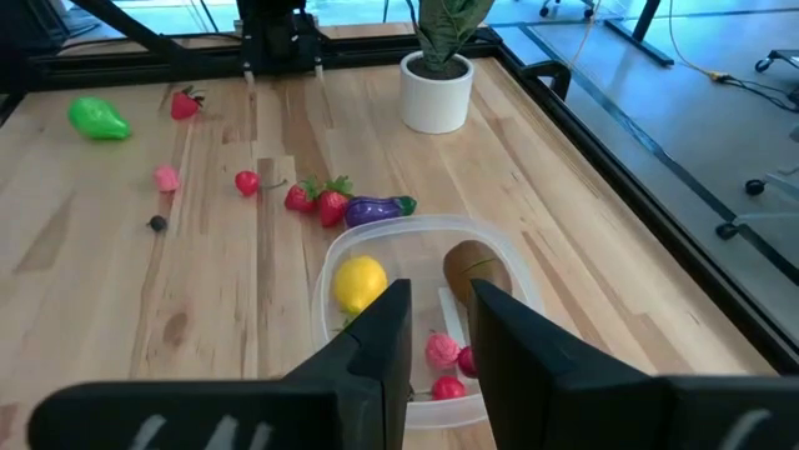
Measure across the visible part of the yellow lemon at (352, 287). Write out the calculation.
Real size ≈ 4.5 cm
Edges: (338, 301), (377, 263)
Apparent size = √((377 - 338)² + (301 - 263)²) = 54 px
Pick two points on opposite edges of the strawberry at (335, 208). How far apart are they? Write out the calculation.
Real size ≈ 4.7 cm
Edges: (335, 180), (335, 224)
Apparent size = 224 - 180 = 44 px
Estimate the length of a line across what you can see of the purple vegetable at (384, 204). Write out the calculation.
Real size ≈ 7.5 cm
Edges: (346, 213), (413, 199)
Apparent size = √((413 - 346)² + (213 - 199)²) = 68 px
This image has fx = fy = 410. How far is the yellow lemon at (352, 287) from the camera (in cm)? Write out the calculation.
Depth = focal length · real size / apparent size = 410 · 4.5 / 54 = 34.2 cm
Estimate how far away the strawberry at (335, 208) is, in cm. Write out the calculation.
Depth = focal length · real size / apparent size = 410 · 4.7 / 44 = 43.8 cm
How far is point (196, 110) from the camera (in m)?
0.555
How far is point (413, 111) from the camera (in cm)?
54.1
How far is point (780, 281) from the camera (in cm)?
164.1
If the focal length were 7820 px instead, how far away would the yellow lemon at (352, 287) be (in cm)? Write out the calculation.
Depth = focal length · real size / apparent size = 7820 · 4.5 / 54 = 651.7 cm
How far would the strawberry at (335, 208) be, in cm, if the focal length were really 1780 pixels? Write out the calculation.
Depth = focal length · real size / apparent size = 1780 · 4.7 / 44 = 190.1 cm
